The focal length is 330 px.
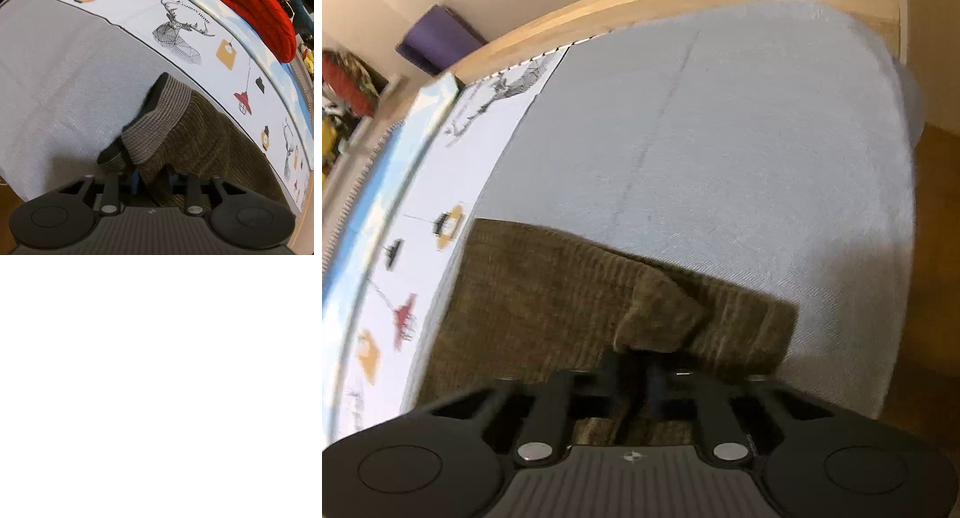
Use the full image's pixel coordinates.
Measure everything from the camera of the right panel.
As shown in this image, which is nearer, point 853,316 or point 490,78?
point 853,316

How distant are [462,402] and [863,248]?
18.1cm

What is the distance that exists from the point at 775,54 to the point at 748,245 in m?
0.17

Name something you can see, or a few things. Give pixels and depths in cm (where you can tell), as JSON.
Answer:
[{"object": "pants", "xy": [548, 299]}, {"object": "wooden floor", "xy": [948, 246]}, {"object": "purple box", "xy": [437, 38], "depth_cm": 75.2}]

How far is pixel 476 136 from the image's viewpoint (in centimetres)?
40.1

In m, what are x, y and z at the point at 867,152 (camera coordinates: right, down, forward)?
(0.136, -0.066, 0.158)

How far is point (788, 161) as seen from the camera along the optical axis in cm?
18.2

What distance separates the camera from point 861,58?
179mm

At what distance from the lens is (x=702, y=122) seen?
0.736ft

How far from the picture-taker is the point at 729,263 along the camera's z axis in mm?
176

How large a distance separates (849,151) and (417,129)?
0.80 metres

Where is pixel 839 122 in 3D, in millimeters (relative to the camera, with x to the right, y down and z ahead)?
(128, -90, 173)

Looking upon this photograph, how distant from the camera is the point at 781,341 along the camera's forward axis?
13.0 centimetres

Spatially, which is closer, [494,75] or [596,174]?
[596,174]

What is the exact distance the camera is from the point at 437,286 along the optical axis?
308 millimetres

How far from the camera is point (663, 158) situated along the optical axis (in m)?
0.23

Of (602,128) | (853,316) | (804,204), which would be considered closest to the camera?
(853,316)

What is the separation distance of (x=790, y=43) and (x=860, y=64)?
65 millimetres
